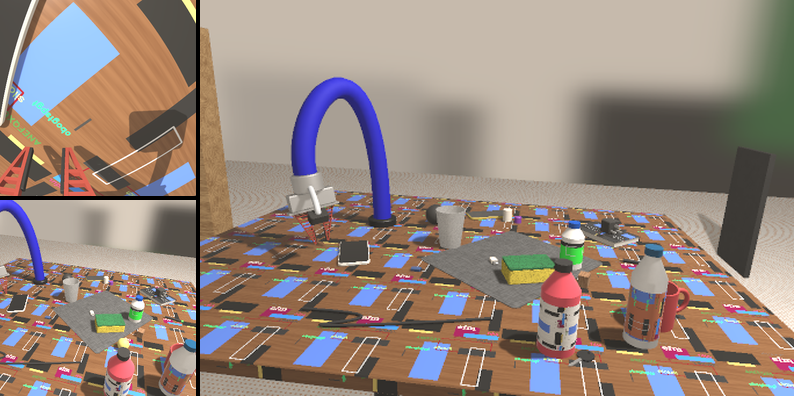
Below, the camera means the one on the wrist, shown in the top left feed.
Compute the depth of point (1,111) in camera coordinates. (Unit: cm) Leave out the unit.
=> 10.7
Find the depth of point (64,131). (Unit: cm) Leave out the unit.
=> 12.4
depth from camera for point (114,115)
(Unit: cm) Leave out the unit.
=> 11.9
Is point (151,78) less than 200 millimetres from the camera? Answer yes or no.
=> Yes.
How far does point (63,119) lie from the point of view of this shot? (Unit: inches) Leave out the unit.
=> 4.7
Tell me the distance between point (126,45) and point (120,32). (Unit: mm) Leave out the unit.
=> 9
